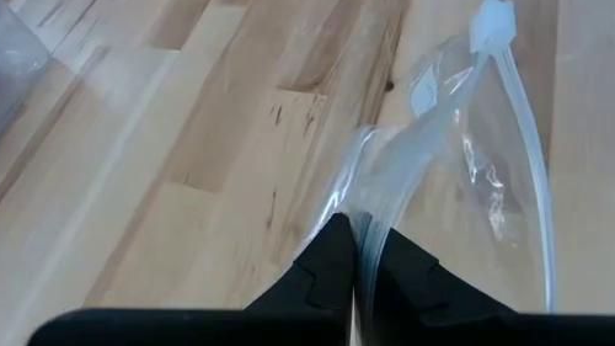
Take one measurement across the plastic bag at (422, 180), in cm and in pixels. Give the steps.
Real size: about 12.0 cm
Opposite edges: (327, 200), (542, 157)
Size in the image = sqrt((542 - 327)^2 + (200 - 157)^2) = 219 px
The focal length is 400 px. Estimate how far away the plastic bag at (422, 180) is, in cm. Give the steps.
Depth = focal length * real size / size in the image = 400 * 12.0 / 219 = 21.9 cm
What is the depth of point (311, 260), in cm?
7.5
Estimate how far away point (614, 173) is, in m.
0.204
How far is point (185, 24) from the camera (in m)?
0.339
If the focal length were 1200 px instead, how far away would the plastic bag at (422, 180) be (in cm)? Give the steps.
Depth = focal length * real size / size in the image = 1200 * 12.0 / 219 = 65.8 cm
